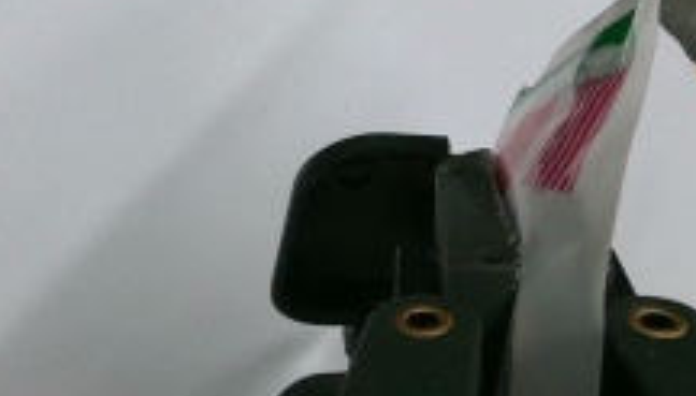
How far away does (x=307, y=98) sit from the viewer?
337 mm

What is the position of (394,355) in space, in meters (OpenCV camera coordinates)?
(0.005, 0.015, 0.068)

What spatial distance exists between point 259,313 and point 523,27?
0.705 ft

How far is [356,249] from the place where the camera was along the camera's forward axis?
0.555 feet

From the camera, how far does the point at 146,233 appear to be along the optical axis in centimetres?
29.5

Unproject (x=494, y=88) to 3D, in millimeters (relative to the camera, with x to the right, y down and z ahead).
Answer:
(78, -58, 360)

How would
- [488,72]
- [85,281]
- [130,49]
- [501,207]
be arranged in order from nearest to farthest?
[501,207] → [85,281] → [130,49] → [488,72]

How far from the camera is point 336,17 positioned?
0.359 m

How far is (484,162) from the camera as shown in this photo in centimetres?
12.4

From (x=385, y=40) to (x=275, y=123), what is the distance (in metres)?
0.077

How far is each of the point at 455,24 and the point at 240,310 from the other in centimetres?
19.1

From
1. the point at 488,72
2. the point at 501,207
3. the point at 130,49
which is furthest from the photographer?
the point at 488,72

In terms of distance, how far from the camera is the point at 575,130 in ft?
0.290

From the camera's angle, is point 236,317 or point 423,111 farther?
point 423,111

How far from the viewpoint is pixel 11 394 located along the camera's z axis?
0.263m

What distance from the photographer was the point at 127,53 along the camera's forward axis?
327 mm

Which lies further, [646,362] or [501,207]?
[501,207]

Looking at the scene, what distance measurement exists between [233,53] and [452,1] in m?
0.125

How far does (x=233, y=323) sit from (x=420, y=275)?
20.4cm

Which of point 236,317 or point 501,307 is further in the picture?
point 236,317

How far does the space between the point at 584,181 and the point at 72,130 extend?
0.268m

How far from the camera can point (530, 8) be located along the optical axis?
0.387 m

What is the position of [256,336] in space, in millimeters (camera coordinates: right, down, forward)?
(-35, 54, 286)
